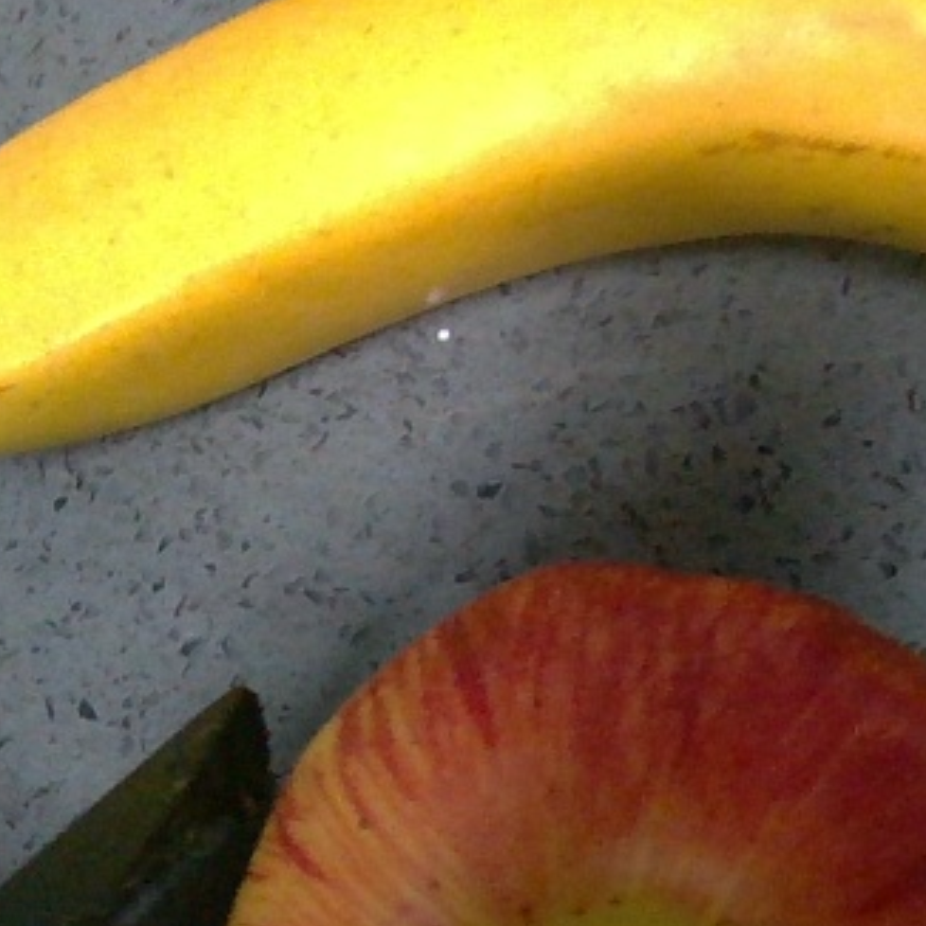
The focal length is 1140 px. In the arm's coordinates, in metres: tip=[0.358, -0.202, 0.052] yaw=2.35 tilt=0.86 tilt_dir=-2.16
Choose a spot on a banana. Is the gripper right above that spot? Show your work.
Banana: at (680, 106)
Where the gripper would land: (688, 700)
Offset right in the picture ≈ 0.000 m
Offset up in the picture ≈ 0.059 m
Picture right, in the arm's axes = (cos(yaw), sin(yaw)) = (cos(2.35), sin(2.35)) = (-0.703, 0.711)
Picture up, in the arm's axes = (-sin(yaw), cos(yaw)) = (-0.711, -0.703)
Move = offset right × picture right + offset up × picture up = 0.000 × (-0.703, 0.711) + 0.059 × (-0.711, -0.703) = (-0.042, -0.041) m
Target = tip + move = (0.358, -0.202) + (-0.042, -0.041) = (0.316, -0.243) m
Distance to move = √((-0.042)² + (-0.041)²) = 0.059 m
Lined up (within 0.02 m)? 0.059 ≥ 0.02, so no
